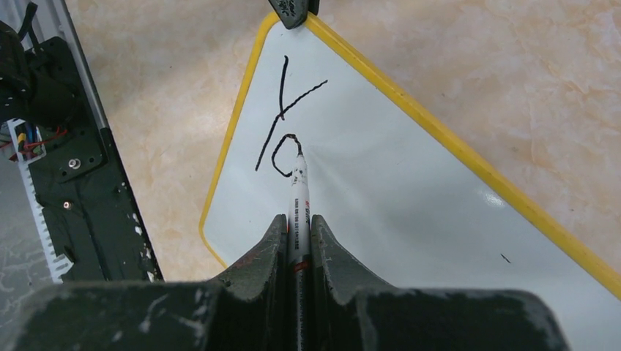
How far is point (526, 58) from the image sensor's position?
368mm

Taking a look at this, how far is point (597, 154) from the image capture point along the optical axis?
0.346 metres

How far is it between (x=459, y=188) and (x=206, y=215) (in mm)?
243

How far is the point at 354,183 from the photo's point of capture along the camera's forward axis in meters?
0.184

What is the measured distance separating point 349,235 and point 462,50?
0.987ft

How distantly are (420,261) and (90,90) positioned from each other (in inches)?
18.33

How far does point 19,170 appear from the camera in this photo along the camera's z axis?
16.37 inches

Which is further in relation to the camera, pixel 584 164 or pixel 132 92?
pixel 132 92

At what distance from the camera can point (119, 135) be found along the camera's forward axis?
413 mm

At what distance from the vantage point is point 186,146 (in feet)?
1.312

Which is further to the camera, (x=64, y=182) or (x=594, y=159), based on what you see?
(x=64, y=182)

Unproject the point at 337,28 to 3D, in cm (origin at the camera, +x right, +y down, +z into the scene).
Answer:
(3.4, -18.9, 39.8)

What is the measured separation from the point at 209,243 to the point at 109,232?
0.154 metres

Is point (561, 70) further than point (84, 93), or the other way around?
point (84, 93)

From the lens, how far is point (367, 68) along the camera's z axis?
0.149 metres

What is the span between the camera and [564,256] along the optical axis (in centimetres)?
13.6

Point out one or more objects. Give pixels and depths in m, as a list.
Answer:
- board (410, 205): 0.168 m
- white marker (299, 194): 0.149 m

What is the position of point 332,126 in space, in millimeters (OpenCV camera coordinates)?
(12, -28, 176)
